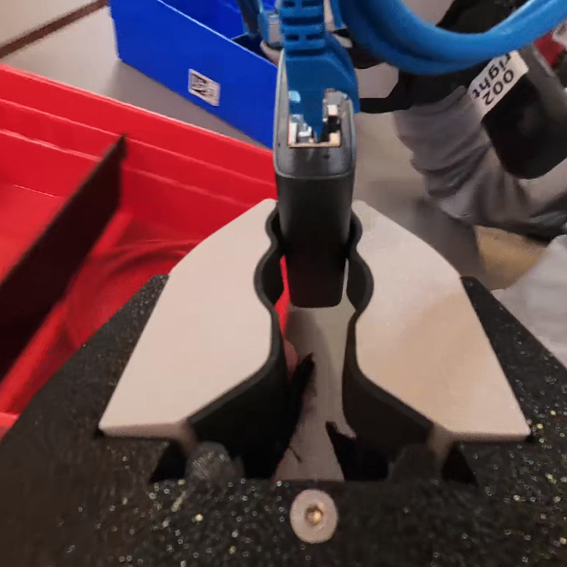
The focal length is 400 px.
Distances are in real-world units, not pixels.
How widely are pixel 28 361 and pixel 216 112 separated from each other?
333 mm

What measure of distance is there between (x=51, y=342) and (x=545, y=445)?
28.8 centimetres

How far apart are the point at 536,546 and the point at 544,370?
32mm

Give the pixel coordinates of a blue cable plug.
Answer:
(310, 45)

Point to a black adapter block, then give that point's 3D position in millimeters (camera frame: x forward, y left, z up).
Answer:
[314,196], at (91, -7, 21)

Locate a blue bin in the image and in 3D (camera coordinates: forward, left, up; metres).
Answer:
(183,34), at (0.405, 0.105, 0.267)

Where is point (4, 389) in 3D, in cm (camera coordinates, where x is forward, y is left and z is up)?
(26.2, 16.4, -5.8)

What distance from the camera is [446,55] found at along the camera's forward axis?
0.071 meters

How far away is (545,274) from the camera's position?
0.345 metres

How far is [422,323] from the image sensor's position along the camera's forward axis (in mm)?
82

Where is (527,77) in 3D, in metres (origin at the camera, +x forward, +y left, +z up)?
(0.200, -0.134, 0.115)

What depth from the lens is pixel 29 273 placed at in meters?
0.241

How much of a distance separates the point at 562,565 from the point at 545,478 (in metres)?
0.013

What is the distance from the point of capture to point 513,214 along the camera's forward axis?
0.419 metres

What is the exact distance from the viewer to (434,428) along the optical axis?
6.5 cm

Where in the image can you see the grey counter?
[78,50]

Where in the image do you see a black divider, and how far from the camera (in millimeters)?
(36,264), 245 millimeters

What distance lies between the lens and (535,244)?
0.477m

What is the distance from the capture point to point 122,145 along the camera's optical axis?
0.965 ft
